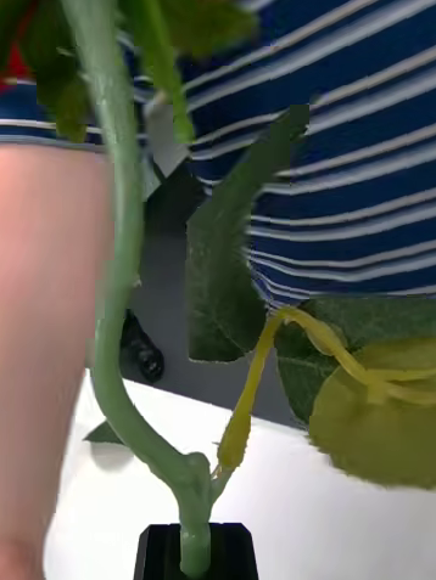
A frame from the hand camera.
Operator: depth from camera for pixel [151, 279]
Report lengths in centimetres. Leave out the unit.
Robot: 232.0
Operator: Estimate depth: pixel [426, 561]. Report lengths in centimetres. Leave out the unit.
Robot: 41.4
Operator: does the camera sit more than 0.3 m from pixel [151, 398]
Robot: yep
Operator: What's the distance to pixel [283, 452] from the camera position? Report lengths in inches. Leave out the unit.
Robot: 21.4
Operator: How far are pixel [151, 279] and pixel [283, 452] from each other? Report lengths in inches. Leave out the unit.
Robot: 72.3
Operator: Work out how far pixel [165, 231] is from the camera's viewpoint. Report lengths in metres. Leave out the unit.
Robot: 2.575
